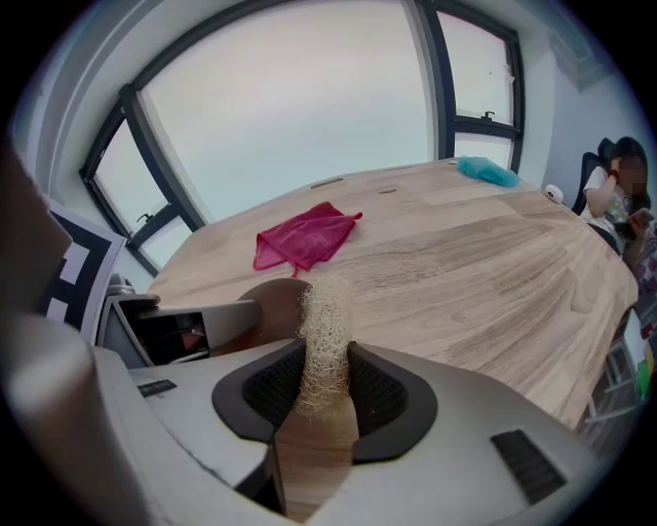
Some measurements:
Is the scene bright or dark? Bright, with light from the windows.
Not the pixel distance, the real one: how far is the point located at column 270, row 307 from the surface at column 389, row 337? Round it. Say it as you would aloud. eleven centimetres
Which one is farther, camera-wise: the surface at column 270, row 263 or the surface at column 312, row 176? the surface at column 312, row 176
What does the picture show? A gripper holds a pale, fibrous loofah-like object over a wooden table with a dark pink cloth and a blue item on it, with windows behind and a person seated at the right.
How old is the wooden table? Can't tell from the photo.
